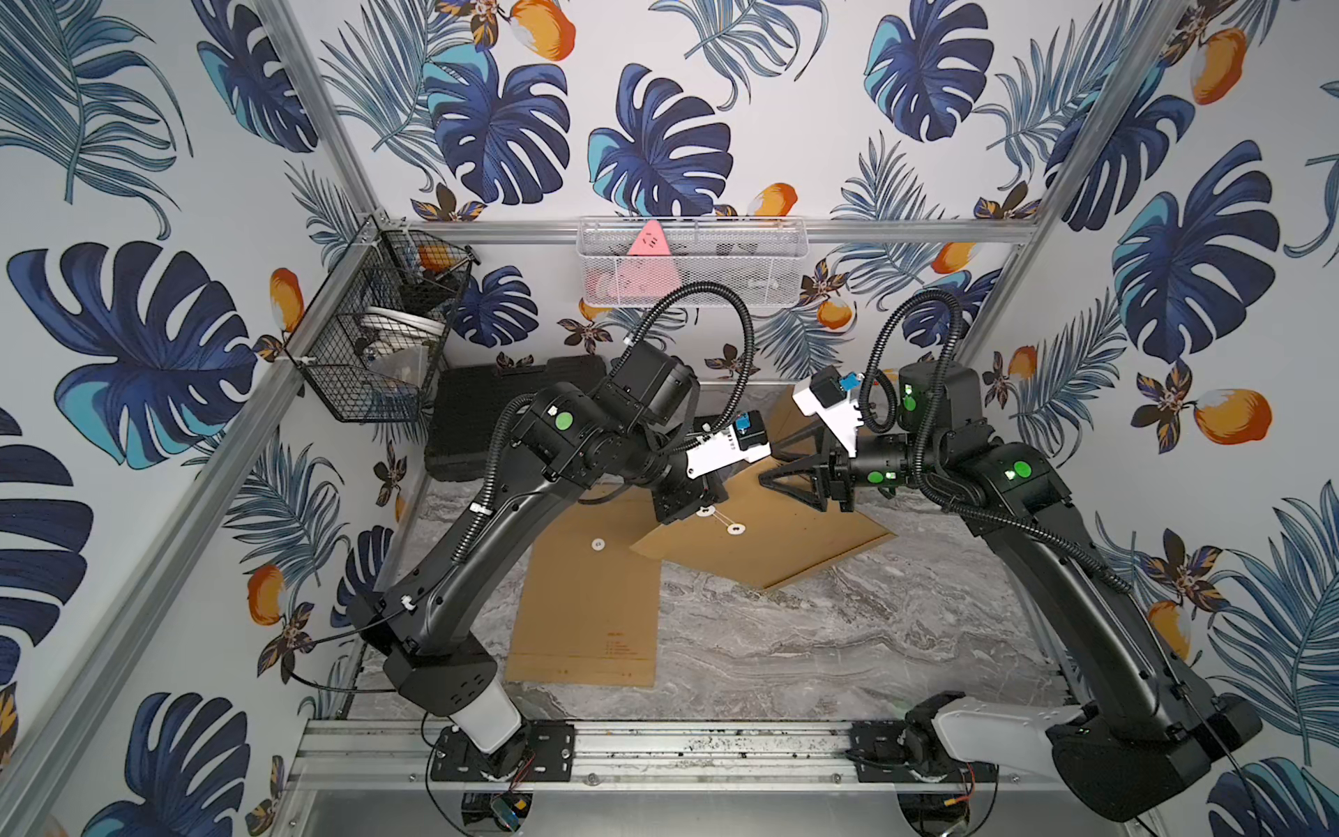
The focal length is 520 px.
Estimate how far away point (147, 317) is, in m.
0.539
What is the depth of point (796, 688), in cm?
82.3
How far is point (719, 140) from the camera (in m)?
0.844
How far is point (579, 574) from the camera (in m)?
0.937
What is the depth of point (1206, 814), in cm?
64.4
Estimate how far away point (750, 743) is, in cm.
77.2
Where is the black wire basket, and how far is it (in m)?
(362, 353), 0.858 m
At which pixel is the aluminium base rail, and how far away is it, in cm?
(649, 754), 77.3 cm
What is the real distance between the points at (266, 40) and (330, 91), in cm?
8.7
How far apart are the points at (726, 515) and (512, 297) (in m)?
0.714
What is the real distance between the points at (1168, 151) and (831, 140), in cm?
45.3
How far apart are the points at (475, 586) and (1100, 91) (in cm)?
110.3
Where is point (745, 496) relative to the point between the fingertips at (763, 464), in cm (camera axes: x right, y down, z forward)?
-2.0, 4.1, 1.5
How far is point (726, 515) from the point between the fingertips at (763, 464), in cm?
9.0
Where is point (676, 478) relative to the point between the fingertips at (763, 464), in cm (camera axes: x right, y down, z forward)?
-10.5, 1.1, -8.0
